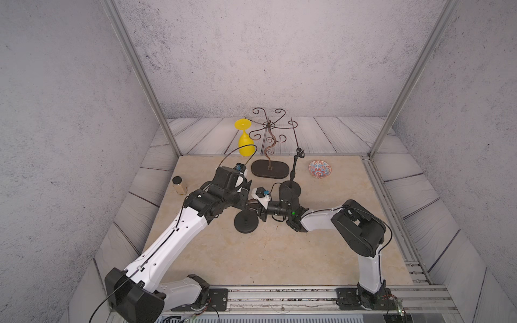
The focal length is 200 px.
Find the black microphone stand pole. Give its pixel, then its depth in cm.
(293, 171), 96.6 cm
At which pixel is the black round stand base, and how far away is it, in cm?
(290, 190), 74.2 cm
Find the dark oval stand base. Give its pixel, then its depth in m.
(279, 169), 1.170 m
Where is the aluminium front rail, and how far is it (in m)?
(245, 301), 0.756 m
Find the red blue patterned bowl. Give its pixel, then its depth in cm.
(319, 169), 114.9 cm
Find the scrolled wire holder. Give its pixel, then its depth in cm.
(270, 124), 92.0 cm
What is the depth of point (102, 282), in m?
0.686
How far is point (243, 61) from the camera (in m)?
0.875
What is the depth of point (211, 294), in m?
0.751
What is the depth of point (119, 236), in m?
0.757
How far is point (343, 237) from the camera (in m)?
0.536
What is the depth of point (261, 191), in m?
0.732
